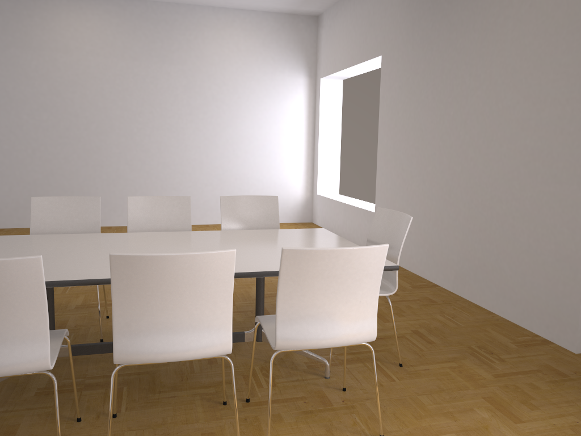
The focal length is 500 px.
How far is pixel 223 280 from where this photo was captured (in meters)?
2.02

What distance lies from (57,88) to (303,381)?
6491 millimetres

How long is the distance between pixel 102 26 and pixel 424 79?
5.07 meters

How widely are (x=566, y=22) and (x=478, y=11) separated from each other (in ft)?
3.45

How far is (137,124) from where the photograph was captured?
791cm

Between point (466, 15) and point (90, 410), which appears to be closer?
point (90, 410)

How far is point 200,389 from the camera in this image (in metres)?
2.75

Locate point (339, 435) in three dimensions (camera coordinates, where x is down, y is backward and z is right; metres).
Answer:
(1.06, -2.35, 0.23)

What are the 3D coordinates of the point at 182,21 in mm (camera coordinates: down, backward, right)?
(-2920, -7896, -1688)

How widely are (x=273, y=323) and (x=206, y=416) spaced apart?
57 cm

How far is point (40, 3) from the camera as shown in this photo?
735 cm

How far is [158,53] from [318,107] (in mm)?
2702

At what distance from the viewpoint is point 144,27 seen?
7758 millimetres

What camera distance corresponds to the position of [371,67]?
7061 mm

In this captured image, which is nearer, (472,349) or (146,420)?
(146,420)

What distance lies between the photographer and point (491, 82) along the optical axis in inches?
164

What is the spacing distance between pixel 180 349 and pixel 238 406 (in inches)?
29.3

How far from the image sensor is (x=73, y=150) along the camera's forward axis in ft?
25.3

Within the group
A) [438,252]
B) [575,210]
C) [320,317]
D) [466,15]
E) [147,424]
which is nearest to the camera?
[320,317]

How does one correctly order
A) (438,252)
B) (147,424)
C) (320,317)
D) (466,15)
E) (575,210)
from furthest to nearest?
(438,252), (466,15), (575,210), (147,424), (320,317)

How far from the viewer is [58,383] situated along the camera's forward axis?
9.15ft

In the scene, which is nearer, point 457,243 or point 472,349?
point 472,349

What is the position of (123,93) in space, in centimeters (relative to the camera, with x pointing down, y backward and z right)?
(-177, -779, -258)
